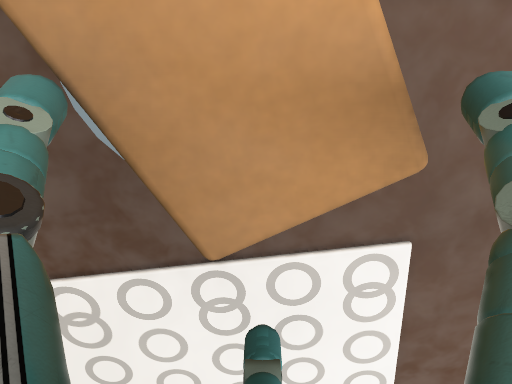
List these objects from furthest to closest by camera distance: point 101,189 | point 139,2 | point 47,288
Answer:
point 101,189
point 139,2
point 47,288

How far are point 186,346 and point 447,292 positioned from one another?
330mm

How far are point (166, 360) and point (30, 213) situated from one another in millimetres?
459

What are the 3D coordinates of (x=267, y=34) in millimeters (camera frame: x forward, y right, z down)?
(105, 3, -47)

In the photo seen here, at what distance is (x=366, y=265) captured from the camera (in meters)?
0.385

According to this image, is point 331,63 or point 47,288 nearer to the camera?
point 47,288

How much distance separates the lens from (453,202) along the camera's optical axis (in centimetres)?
35.4

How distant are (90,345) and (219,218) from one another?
1.345ft

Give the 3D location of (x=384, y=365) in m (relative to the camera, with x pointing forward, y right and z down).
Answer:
(0.479, 0.176, 0.237)

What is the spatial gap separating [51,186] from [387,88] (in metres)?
0.329

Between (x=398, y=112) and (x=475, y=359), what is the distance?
0.083 meters

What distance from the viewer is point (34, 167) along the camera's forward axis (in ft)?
0.270

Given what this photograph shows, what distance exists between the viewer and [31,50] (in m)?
0.275

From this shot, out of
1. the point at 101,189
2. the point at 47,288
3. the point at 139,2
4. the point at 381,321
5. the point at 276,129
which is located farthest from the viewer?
the point at 381,321

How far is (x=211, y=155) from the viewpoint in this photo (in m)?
0.125

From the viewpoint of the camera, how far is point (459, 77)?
0.291 metres

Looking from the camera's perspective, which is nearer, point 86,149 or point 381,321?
point 86,149

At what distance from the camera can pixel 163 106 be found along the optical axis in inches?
4.54

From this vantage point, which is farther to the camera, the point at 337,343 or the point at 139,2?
the point at 337,343

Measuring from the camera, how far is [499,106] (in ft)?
0.306

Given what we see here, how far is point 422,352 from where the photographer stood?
47.9 centimetres

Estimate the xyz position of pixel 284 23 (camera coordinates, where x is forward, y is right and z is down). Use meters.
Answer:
(0.103, 0.008, -0.050)

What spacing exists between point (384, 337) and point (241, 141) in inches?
16.55
